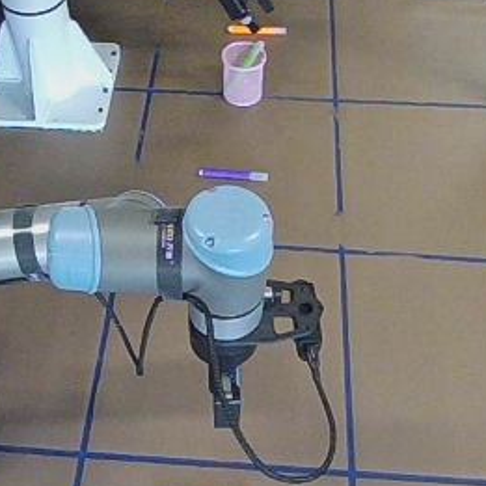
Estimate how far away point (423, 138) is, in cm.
140.3
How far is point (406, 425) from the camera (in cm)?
105.1
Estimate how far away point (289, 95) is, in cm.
147.3
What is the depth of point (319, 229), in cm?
126.8
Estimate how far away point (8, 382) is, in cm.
109.0
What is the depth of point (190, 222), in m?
0.567
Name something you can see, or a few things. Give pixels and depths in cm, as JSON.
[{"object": "green highlighter pen", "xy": [256, 51], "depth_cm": 142.1}, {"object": "white pillar with base", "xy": [47, 73], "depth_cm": 138.3}, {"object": "purple highlighter pen", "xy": [252, 175], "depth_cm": 133.9}, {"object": "pink mesh pen holder", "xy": [243, 69], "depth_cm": 138.2}]
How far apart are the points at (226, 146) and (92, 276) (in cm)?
84.7
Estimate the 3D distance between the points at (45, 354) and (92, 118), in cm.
53.4
